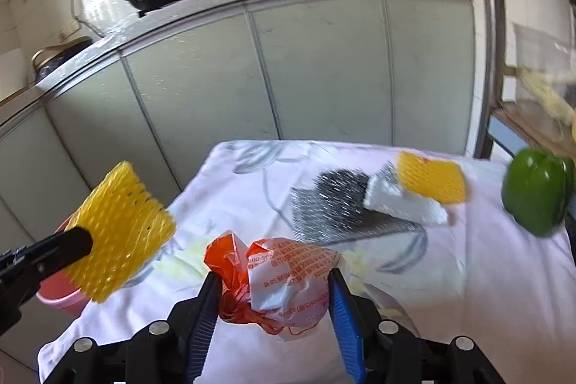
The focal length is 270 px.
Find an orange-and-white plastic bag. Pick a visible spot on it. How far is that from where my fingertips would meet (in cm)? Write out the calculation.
Where the fingertips would meet: pixel (275, 283), depth: about 12.9 cm
Orange-and-white plastic bag: pixel (276, 281), depth: about 10.4 cm
Forward = object depth - fingertip depth = 10.4 - 12.9 = -2.5 cm
Right of the fingertips: about 0.0 cm
Down from the fingertips: about -0.8 cm
Straight-line distance = sqrt(forward^2 + right^2 + down^2) = sqrt((-2.5)^2 + 0.0^2 + (-0.8)^2) = 2.6 cm
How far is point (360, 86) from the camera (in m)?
0.752
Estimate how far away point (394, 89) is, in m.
0.755
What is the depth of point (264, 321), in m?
0.109
